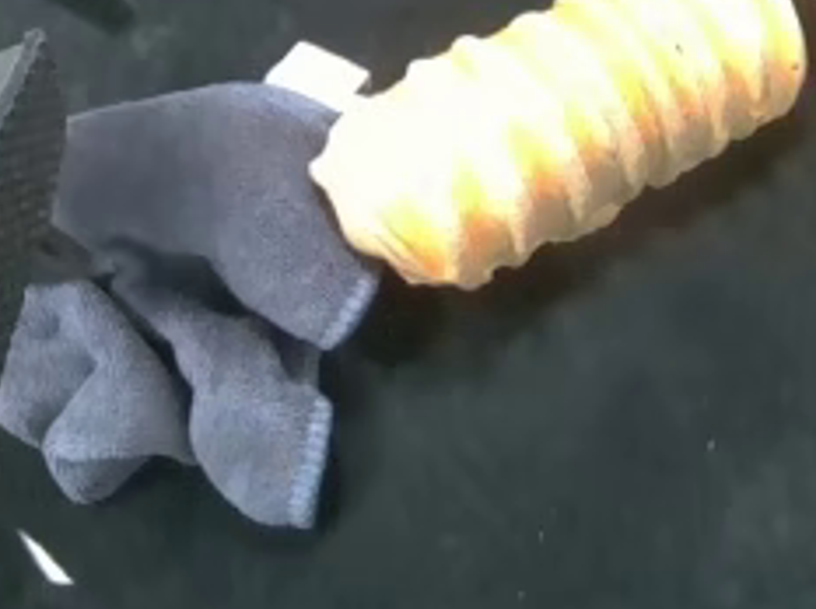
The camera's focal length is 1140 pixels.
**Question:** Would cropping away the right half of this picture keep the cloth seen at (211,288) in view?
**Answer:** yes

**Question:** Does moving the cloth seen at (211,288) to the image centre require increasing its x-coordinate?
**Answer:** yes

